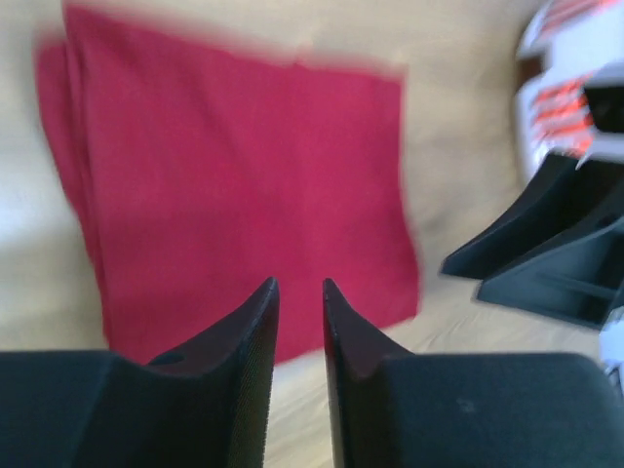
**Question:** What is the depth value of the red shirt at (244, 185)? Measure in m. Leave out the unit.
**Answer:** 0.262

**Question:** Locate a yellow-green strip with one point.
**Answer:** no yellow-green strip visible

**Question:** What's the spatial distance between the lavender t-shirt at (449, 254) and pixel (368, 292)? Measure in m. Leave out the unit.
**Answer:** no lavender t-shirt visible

